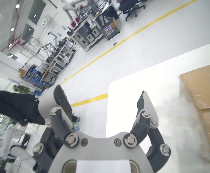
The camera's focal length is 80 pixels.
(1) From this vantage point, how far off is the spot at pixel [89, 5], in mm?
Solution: 2067 millimetres
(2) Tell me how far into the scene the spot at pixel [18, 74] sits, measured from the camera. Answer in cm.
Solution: 408.2 centimetres
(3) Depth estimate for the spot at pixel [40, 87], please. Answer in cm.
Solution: 481.7 centimetres
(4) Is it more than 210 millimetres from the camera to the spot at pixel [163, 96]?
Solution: Yes
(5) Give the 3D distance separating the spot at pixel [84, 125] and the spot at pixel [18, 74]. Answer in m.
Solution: 5.296 metres
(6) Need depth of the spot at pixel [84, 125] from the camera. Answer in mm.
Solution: 1470 millimetres
